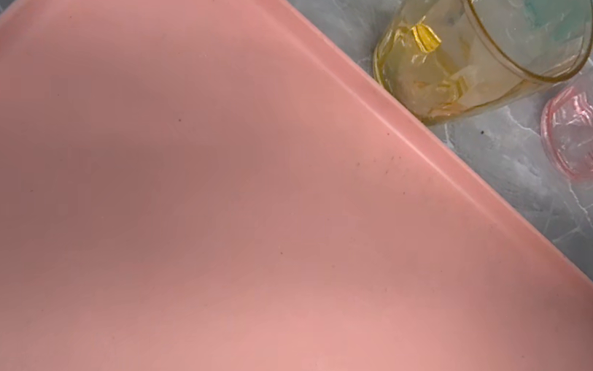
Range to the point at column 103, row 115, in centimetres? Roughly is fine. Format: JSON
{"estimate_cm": 23}
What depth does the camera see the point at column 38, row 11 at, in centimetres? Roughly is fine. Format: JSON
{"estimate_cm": 23}
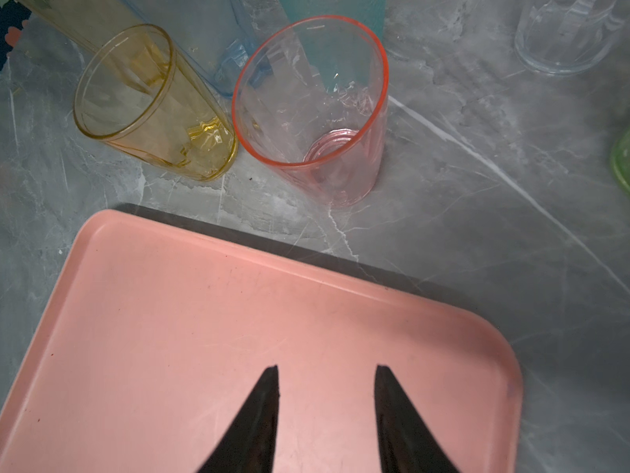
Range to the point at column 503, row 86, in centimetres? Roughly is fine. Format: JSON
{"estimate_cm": 19}
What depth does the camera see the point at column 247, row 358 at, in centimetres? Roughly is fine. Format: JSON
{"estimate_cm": 20}
